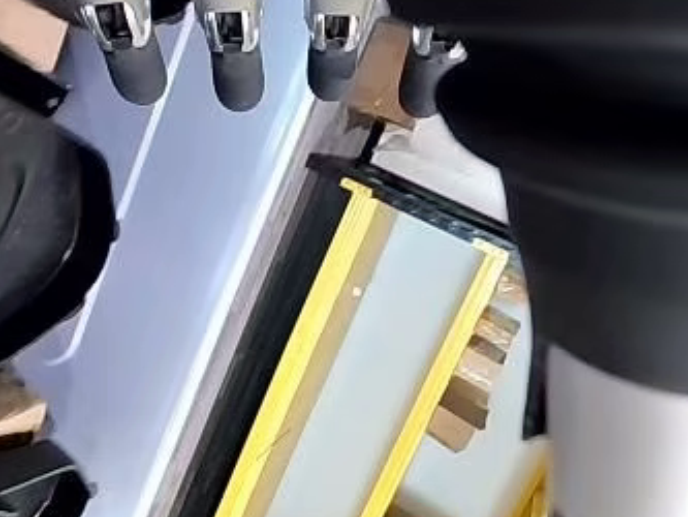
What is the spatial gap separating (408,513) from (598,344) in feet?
4.40

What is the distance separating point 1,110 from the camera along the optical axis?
25.3 cm

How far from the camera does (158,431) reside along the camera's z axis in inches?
13.20

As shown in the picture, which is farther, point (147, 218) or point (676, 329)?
point (147, 218)

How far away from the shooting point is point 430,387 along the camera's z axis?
45.46 inches

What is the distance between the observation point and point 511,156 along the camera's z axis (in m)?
0.07

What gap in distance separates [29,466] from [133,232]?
0.407 feet

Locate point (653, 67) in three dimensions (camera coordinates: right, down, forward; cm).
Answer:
(2.5, -1.5, 5.5)

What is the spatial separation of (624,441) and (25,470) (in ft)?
0.86

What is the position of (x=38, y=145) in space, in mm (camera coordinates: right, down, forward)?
(-139, -51, 278)

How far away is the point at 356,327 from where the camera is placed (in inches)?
53.49

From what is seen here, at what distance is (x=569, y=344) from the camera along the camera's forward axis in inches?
2.84

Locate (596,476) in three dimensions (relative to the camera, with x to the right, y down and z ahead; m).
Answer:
(0.027, 0.024, 0.075)

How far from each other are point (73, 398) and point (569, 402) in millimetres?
324

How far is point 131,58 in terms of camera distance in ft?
0.51

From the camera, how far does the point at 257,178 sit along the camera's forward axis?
1.017 feet

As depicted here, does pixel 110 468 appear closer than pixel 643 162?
No

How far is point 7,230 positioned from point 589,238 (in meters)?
0.28

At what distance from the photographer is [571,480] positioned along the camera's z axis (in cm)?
7.9

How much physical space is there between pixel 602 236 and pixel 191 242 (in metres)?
0.28
